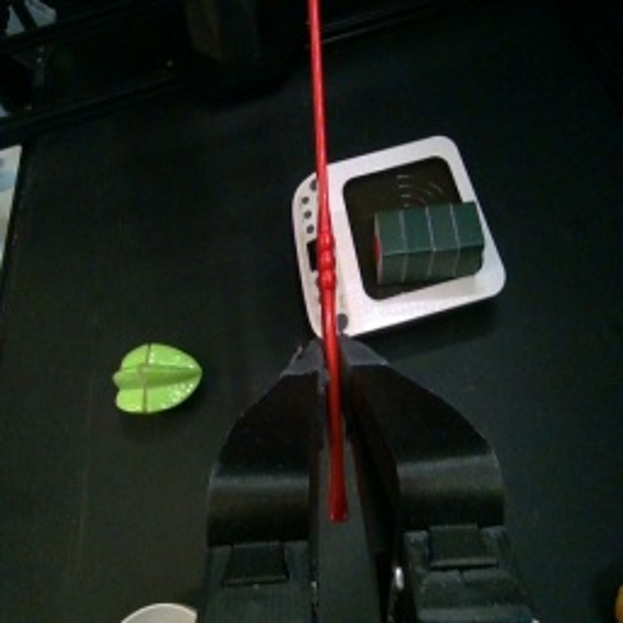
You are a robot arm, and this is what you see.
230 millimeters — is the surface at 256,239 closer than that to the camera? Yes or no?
No
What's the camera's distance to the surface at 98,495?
328 millimeters
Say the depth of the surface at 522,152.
440 millimeters
